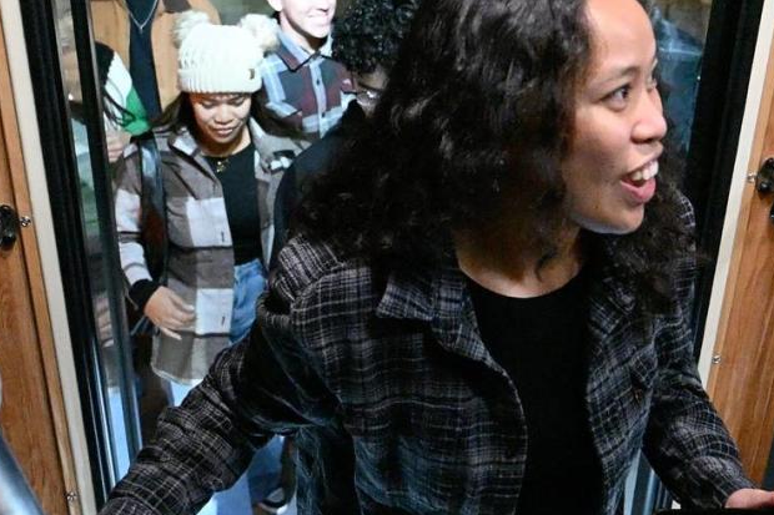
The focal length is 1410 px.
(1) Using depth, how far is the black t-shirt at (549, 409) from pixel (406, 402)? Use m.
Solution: About 0.16m apart.
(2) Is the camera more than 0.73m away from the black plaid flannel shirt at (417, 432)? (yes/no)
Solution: Yes.
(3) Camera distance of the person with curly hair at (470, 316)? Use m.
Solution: I'd estimate 1.46m.
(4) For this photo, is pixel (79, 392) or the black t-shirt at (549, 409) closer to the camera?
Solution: the black t-shirt at (549, 409)
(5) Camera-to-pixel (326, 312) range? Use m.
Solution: About 1.46m from the camera.
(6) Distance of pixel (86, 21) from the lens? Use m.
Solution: Estimated at 1.93m.
